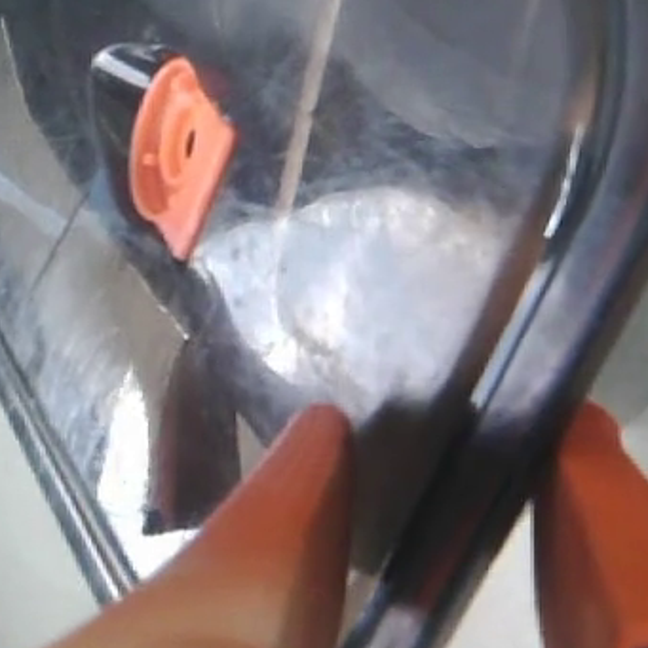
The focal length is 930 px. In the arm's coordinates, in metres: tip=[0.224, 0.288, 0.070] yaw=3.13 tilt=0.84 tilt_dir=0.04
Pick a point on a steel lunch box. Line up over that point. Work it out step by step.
Steel lunch box: pixel (401, 57)
Going straight down, the gripper lands at: (450, 474)
Gap right in the image ≈ -0.029 m
Gap up in the image ≈ 0.047 m
Image right, in the arm's axes = (cos(yaw), sin(yaw)) = (cos(3.13), sin(3.13)) = (-1.000, 0.012)
Image up, in the arm's axes = (-sin(yaw), cos(yaw)) = (-0.012, -1.000)
Move = gap right × image right + gap up × image up = -0.029 × (-1.000, 0.012) + 0.047 × (-0.012, -1.000) = (0.028, -0.047) m
Target = tip + move = (0.224, 0.288) + (0.028, -0.047) = (0.252, 0.241) m
Length of the move = √(0.028² + (-0.047)²) = 0.055 m
Lined up before the move (within 0.02 m)? 0.055 ≥ 0.02, so no
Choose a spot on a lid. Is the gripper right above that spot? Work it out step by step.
Lid: pixel (384, 95)
Going straight down, the gripper lands at: (450, 474)
Gap right in the image ≈ -0.030 m
Gap up in the image ≈ 0.042 m
Image right, in the arm's axes = (cos(yaw), sin(yaw)) = (cos(3.13), sin(3.13)) = (-1.000, 0.012)
Image up, in the arm's axes = (-sin(yaw), cos(yaw)) = (-0.012, -1.000)
Move = gap right × image right + gap up × image up = -0.030 × (-1.000, 0.012) + 0.042 × (-0.012, -1.000) = (0.029, -0.042) m
Target = tip + move = (0.224, 0.288) + (0.029, -0.042) = (0.253, 0.246) m
Length of the move = √(0.029² + (-0.042)²) = 0.051 m
Lined up (within 0.02 m)? 0.051 ≥ 0.02, so no
